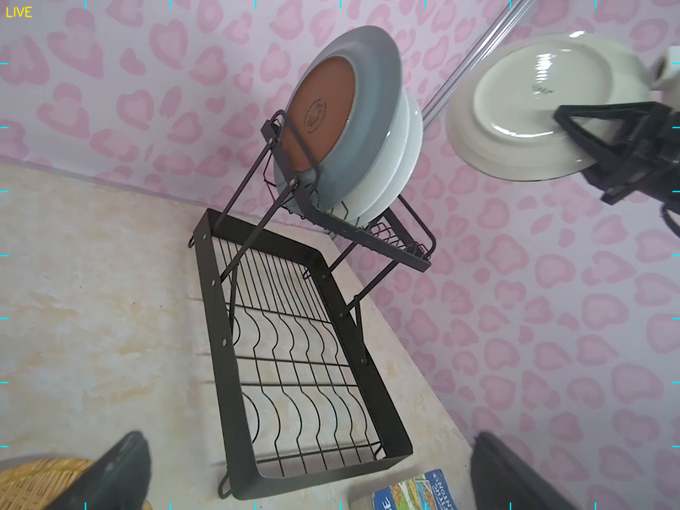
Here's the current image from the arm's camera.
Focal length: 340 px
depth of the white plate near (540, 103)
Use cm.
41.4 cm
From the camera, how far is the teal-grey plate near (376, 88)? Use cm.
36.2 cm
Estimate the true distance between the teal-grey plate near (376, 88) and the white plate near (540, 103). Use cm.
19.7 cm
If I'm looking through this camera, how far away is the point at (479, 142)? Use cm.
42.4 cm
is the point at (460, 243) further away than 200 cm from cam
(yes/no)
no
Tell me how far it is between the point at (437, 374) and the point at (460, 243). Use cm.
31.5 cm
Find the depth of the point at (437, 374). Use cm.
89.5 cm
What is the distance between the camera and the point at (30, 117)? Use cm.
44.6 cm
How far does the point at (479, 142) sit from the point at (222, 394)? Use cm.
41.1 cm
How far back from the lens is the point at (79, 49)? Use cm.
43.1 cm
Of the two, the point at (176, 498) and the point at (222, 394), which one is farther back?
the point at (222, 394)
